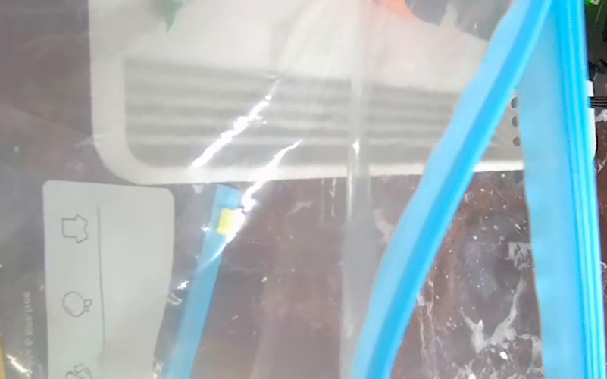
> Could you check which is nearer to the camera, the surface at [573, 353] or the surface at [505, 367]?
surface at [573, 353]
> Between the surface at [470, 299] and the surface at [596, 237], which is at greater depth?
surface at [470, 299]
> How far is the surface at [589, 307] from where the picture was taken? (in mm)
83
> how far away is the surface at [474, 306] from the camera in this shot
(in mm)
408
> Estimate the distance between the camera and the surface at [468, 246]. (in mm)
407
